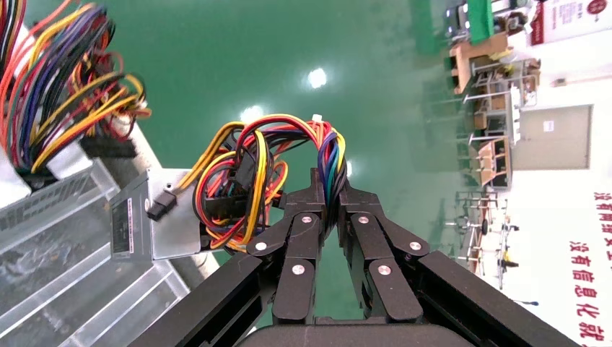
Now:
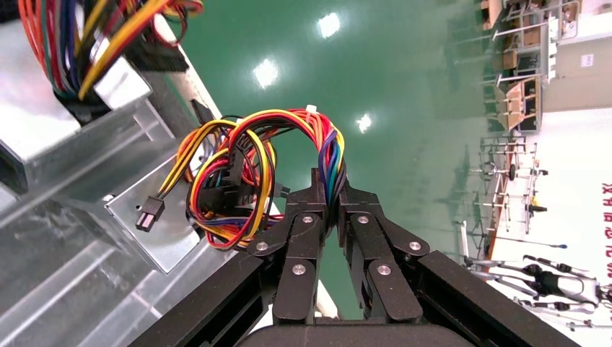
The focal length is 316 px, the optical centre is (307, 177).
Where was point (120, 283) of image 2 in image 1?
[60, 327]
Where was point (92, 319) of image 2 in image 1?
out of view
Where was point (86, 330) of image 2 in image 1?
out of view
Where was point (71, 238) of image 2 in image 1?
[22, 284]
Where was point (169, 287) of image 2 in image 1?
[108, 331]
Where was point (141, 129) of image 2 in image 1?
[101, 193]
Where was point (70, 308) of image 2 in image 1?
out of view
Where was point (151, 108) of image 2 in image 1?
[107, 176]
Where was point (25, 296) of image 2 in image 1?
out of view
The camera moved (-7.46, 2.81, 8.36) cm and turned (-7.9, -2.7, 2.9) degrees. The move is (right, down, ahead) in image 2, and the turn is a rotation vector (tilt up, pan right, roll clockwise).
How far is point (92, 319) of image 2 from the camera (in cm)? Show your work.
In image 1: out of view, so can't triangulate
Depth ≈ 33.1 cm
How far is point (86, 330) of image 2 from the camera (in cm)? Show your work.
In image 1: out of view, so can't triangulate
Depth ≈ 32.8 cm
